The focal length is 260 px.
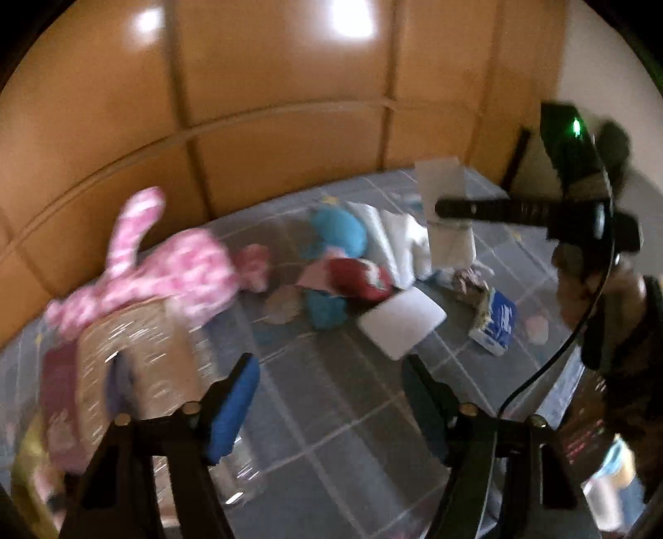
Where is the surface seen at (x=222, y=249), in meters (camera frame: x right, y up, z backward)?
(-0.106, 0.039, -0.234)

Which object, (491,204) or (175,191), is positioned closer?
(491,204)

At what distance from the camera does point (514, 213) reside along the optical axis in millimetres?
115

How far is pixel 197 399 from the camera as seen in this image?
135mm

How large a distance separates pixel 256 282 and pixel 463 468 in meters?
0.269

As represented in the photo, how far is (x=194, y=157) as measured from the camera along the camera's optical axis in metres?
0.325

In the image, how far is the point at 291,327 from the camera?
28.5 centimetres

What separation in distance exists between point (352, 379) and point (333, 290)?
0.318 feet

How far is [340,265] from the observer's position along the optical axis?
0.920ft

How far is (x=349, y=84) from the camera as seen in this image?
0.349 m

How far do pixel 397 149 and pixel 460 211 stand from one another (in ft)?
1.485

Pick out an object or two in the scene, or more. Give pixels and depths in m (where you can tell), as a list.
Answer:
- blue plush (336, 232): 0.300 m
- pink spotted plush (166, 274): 0.188 m
- cloth (452, 245): 0.198 m
- purple box (58, 382)
- grey checked bedspread (332, 435): 0.212 m
- red doll (356, 278): 0.276 m

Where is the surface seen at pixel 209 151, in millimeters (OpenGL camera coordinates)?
(-192, 221, -331)

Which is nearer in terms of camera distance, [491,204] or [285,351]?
[491,204]

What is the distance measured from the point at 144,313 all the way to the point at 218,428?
0.150 meters

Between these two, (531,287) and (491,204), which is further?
(531,287)

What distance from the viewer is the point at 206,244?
213mm

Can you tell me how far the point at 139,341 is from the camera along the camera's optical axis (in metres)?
0.148
